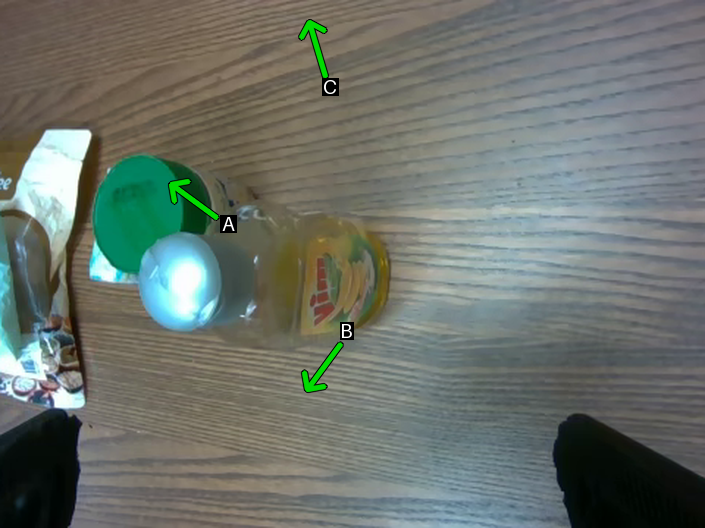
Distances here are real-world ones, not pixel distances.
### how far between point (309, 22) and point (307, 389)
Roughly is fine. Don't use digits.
twenty-four centimetres

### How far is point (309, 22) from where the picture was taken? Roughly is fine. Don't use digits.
thirty-one centimetres

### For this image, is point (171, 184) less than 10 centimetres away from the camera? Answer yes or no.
no

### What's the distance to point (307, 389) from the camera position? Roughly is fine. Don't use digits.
thirty centimetres

